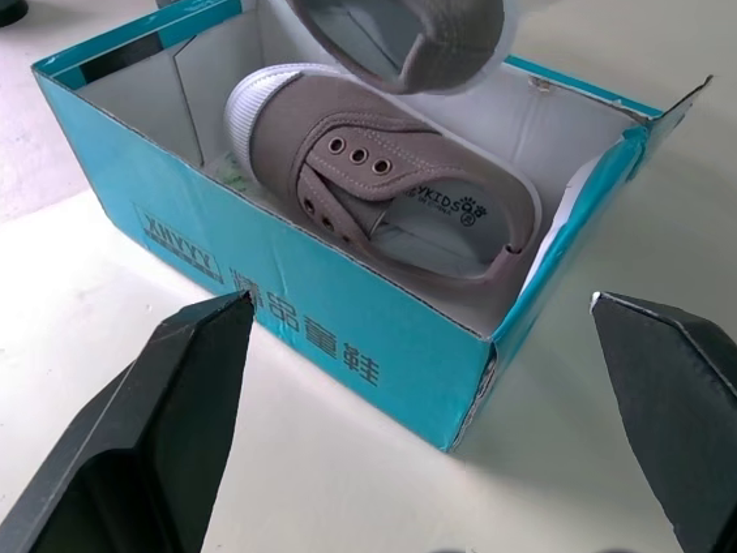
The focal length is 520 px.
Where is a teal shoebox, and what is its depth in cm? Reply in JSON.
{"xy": [137, 94], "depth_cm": 23.9}
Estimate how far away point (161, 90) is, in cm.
24.9
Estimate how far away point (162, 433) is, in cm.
6.3
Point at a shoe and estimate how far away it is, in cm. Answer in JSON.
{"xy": [389, 188], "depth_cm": 21.4}
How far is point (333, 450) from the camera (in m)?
0.196
